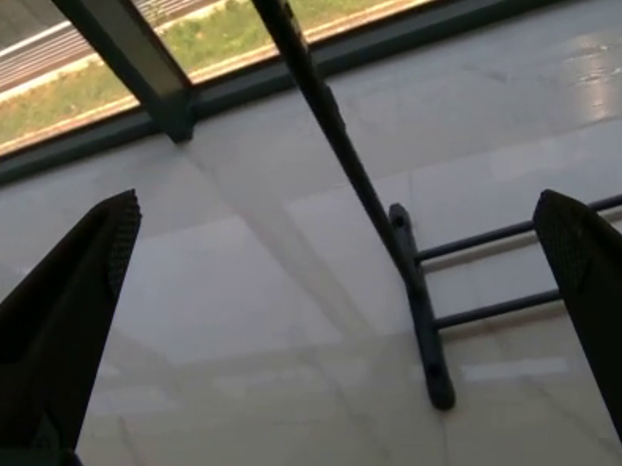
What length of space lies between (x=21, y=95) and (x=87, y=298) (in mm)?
1381

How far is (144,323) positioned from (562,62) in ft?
2.751

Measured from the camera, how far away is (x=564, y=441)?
1.880 ft

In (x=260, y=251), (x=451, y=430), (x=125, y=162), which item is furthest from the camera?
(x=125, y=162)

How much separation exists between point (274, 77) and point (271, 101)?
0.050 m

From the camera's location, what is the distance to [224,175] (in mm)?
1027

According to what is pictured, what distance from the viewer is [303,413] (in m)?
0.694

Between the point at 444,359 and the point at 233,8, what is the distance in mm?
900

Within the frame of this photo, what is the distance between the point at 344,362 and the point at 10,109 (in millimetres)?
1173

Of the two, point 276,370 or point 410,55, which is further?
point 410,55

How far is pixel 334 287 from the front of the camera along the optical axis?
78.5 centimetres

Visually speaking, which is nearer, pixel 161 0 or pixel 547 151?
pixel 547 151

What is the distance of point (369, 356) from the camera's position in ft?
2.308

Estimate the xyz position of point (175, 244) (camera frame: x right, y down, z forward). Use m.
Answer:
(-0.255, 0.022, 0.968)

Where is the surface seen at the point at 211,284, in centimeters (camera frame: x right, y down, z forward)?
(-17.0, 8.8, 88.3)

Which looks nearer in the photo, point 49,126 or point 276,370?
point 276,370

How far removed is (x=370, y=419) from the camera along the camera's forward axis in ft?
2.156

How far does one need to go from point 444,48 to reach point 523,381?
0.650 m

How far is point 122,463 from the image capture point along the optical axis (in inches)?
29.66

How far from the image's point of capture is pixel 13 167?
1.278 meters

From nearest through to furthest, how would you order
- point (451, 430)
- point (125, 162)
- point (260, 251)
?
point (451, 430), point (260, 251), point (125, 162)

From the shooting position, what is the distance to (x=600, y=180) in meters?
0.719

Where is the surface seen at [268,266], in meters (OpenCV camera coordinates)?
(-0.070, 0.056, 0.854)
